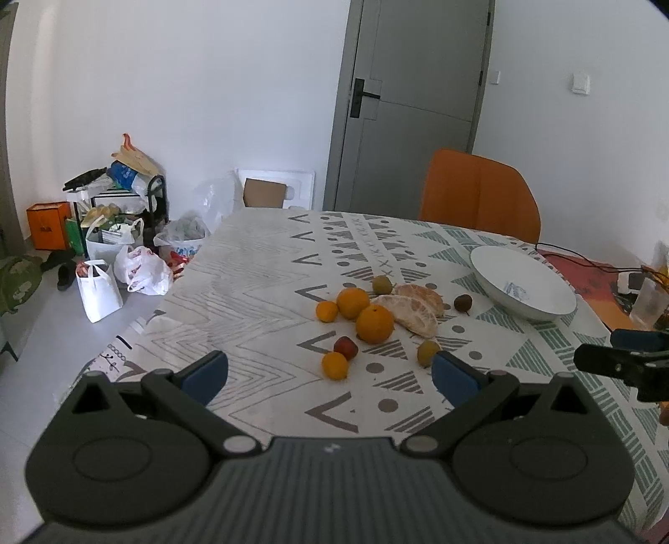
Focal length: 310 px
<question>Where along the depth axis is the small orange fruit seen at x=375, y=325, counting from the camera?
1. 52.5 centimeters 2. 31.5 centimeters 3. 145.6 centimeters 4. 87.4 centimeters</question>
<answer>2</answer>
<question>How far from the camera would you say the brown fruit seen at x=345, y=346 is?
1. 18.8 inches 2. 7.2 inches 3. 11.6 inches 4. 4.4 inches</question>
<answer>3</answer>
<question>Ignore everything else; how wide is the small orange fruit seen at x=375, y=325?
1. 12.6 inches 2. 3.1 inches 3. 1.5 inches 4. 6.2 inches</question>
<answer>3</answer>
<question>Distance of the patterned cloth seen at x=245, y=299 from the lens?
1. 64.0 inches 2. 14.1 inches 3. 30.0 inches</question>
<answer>2</answer>
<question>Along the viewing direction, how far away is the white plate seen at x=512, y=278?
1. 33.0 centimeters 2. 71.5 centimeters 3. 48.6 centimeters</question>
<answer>3</answer>
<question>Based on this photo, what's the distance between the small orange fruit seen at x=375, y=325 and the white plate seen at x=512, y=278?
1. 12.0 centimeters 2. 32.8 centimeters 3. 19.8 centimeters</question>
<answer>2</answer>
